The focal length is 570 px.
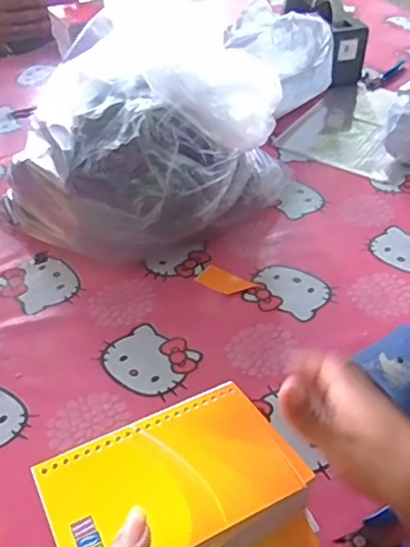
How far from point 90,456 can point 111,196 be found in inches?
11.37

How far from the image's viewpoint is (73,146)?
55.5cm

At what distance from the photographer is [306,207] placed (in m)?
0.701

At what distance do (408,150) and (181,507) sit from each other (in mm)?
593

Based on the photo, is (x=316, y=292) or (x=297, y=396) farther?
(x=316, y=292)

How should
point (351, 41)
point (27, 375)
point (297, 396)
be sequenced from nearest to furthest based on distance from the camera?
point (297, 396) → point (27, 375) → point (351, 41)

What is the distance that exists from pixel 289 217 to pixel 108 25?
13.37 inches

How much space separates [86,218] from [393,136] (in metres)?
0.427

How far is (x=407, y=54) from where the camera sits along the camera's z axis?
1037 millimetres

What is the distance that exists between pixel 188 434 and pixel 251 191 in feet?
1.234

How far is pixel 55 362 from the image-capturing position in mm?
528

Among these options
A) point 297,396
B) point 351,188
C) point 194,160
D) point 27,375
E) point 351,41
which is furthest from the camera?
point 351,41

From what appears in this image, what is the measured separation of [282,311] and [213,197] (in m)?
0.135

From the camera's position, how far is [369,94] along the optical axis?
939mm

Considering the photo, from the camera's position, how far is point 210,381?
0.512m

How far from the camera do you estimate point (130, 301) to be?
0.581 meters

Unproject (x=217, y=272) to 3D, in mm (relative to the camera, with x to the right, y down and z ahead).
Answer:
(14, -1, 615)

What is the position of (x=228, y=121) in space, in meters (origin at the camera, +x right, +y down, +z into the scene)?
(0.023, -0.145, 0.546)

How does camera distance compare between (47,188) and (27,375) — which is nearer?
(27,375)

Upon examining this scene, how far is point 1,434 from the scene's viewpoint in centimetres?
47.4

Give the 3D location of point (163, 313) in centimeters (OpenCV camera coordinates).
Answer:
(-4.2, 4.0, 57.0)

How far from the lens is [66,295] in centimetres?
59.3

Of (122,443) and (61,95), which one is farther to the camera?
(61,95)
